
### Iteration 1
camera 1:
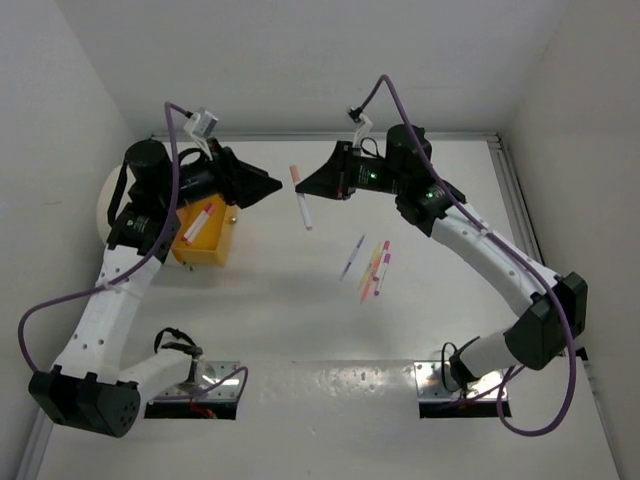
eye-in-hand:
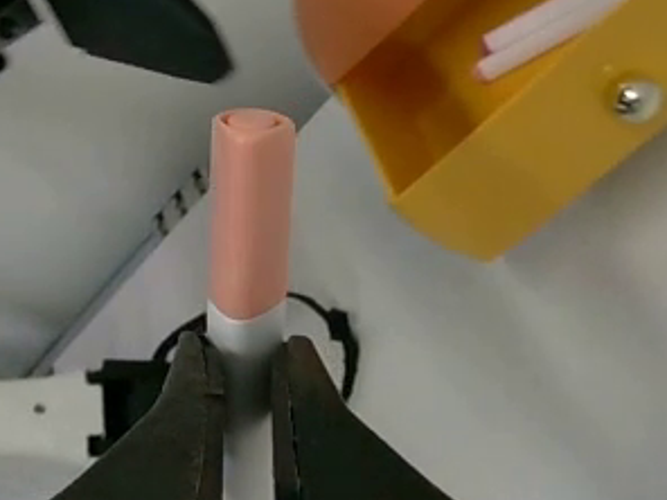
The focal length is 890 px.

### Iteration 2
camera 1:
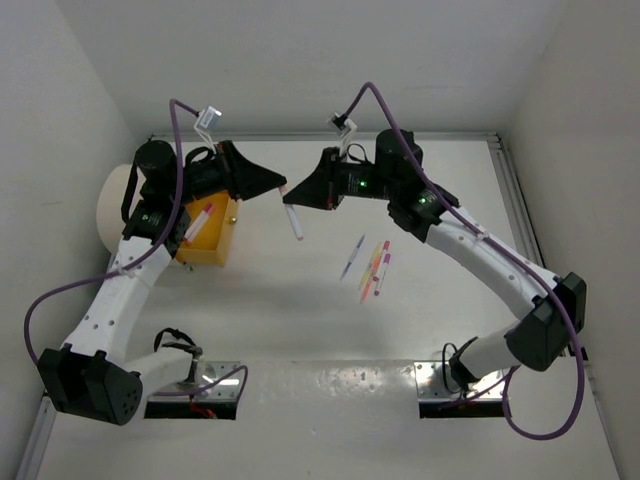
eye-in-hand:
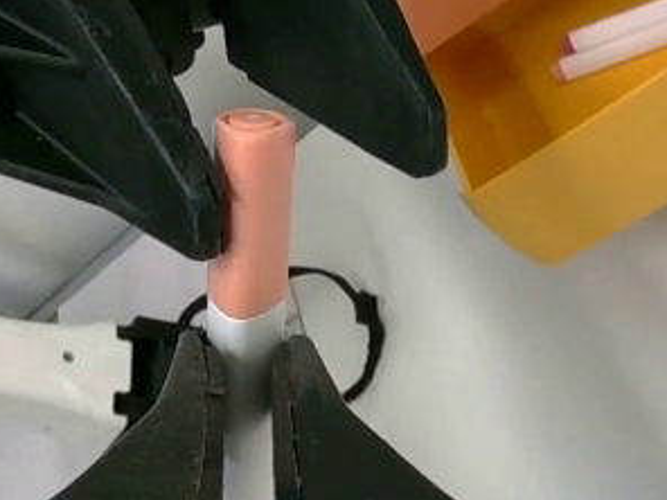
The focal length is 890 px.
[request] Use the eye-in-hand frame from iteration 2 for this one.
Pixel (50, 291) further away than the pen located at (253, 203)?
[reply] yes
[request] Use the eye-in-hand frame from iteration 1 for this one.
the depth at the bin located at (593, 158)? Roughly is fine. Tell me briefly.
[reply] The camera is 16 inches from the bin located at (593, 158).
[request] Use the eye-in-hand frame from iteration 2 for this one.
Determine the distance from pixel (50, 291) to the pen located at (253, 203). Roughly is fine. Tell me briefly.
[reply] Close to 35 inches.
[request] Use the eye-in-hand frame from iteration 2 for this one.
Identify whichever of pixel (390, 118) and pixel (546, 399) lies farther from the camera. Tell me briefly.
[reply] Pixel (546, 399).
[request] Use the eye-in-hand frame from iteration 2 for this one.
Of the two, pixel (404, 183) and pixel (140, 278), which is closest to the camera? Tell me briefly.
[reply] Pixel (404, 183) sits closer.
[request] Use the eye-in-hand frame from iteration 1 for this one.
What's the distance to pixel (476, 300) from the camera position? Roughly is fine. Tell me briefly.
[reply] The camera is 23 inches from pixel (476, 300).
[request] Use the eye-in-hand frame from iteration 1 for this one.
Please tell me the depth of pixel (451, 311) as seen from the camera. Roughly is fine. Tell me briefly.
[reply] Looks like 23 inches.
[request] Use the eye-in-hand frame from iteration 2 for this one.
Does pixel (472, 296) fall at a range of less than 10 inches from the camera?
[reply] no
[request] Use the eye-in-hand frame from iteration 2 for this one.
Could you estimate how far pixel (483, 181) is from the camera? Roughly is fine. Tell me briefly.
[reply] The depth is 17 inches.
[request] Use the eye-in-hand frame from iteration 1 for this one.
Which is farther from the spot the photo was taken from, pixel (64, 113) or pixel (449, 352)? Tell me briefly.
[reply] Pixel (64, 113) is the farther one.
